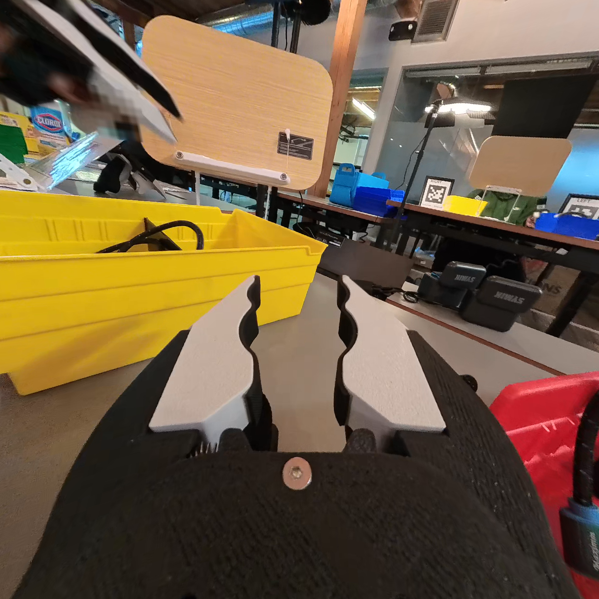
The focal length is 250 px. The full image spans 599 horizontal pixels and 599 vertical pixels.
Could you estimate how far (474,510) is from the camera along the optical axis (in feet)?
0.15

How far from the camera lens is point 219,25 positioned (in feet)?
12.21

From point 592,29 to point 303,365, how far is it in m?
4.18

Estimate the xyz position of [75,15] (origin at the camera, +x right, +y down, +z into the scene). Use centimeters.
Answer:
(-17.4, -22.1, 19.6)

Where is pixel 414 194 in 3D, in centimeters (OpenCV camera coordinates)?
(157.5, -144.6, 345.1)

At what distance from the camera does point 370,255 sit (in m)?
0.58

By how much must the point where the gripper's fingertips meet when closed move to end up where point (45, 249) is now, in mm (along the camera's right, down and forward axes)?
(-274, -41, 118)

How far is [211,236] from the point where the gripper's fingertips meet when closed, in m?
0.29

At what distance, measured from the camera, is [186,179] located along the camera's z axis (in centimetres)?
155.9

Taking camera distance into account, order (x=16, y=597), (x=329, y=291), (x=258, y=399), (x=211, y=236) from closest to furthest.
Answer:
(x=16, y=597)
(x=258, y=399)
(x=211, y=236)
(x=329, y=291)

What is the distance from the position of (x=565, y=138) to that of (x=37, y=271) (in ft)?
5.73

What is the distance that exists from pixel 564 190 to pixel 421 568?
3980mm

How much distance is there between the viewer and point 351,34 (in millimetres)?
2310

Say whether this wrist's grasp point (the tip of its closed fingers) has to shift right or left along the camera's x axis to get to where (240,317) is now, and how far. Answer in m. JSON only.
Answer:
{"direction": "left", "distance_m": 0.023}

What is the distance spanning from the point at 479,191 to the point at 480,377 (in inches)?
71.21

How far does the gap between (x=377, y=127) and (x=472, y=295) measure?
4047mm

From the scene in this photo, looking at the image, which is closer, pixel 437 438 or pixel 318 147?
pixel 437 438

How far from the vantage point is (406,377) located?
0.246 ft

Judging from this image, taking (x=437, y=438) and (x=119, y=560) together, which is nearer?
(x=119, y=560)

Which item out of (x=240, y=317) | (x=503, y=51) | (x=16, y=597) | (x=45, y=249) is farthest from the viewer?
(x=503, y=51)

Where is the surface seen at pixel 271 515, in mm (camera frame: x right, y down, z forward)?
(-5, 38, 45)

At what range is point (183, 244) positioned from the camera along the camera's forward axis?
1.204 ft

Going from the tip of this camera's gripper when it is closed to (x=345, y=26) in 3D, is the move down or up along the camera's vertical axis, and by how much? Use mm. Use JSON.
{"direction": "up", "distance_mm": 2501}

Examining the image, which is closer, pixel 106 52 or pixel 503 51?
pixel 106 52

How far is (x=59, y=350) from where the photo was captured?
0.549 feet

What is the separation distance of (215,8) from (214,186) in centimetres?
401.2

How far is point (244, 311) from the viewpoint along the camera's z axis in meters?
0.10
